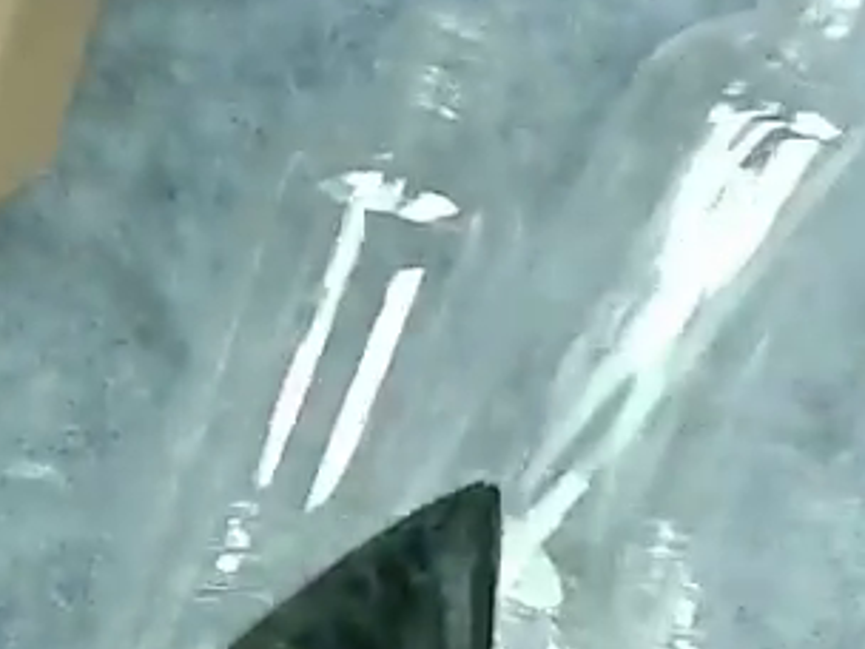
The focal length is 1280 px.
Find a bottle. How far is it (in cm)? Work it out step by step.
Position in the image: (328, 374)
Opposite edges: (228, 325), (457, 409)
Size in pixels = √((457 - 228)² + (409 - 325)²) = 244 px
Physical size ≈ 4.0 cm
Distance from the camera = focal length · physical size / size in pixels = 1280 · 4.0 / 244 = 21.0 cm
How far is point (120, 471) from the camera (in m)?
0.216
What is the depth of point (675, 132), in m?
0.207
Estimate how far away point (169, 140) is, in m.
0.204
